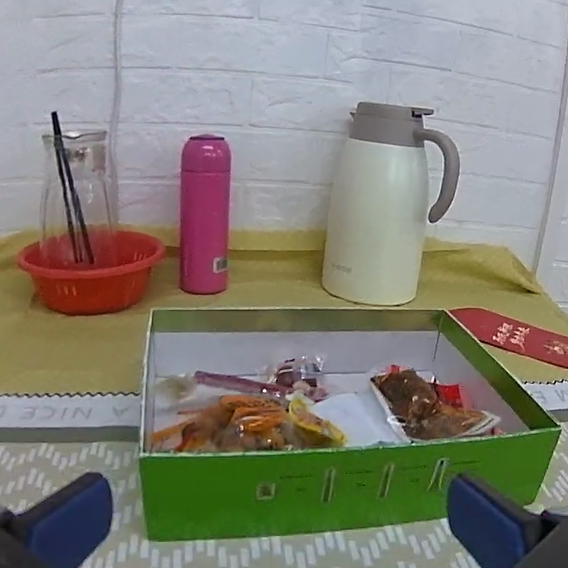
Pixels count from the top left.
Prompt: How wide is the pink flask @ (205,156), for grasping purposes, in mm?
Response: 61 mm.

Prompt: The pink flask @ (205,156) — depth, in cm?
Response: 65.6 cm.

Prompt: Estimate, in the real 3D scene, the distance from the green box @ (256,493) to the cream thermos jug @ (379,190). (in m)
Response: 0.467 m.

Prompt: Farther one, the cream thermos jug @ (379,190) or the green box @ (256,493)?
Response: The cream thermos jug.

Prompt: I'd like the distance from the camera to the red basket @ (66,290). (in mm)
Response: 600 mm.

